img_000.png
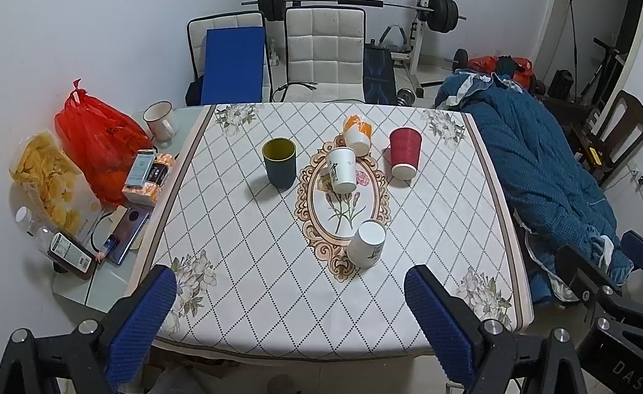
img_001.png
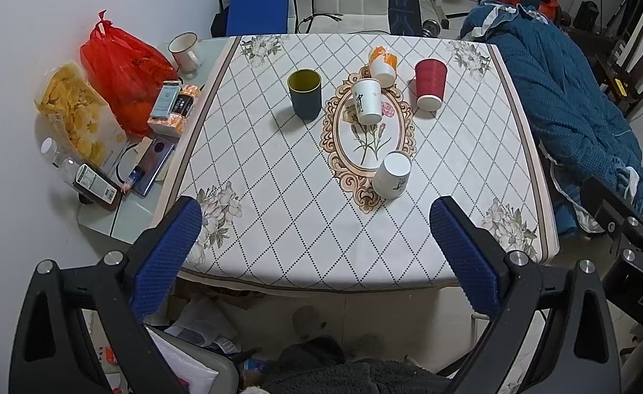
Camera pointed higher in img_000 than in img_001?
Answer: Yes.
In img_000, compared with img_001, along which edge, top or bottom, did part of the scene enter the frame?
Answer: Top.
